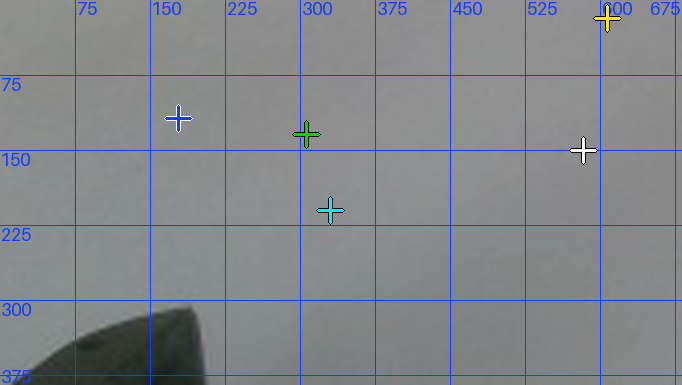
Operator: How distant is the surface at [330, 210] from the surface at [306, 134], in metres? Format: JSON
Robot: {"estimate_m": 0.03}
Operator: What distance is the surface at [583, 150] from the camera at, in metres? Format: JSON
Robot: {"estimate_m": 0.19}
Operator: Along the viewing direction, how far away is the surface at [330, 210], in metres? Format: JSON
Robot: {"estimate_m": 0.20}
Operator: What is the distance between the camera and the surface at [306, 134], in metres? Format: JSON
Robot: {"estimate_m": 0.22}
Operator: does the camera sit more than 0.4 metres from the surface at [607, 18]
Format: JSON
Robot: {"estimate": false}
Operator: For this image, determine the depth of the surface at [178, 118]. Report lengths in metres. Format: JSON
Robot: {"estimate_m": 0.23}
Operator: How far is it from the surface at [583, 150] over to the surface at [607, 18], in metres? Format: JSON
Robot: {"estimate_m": 0.05}
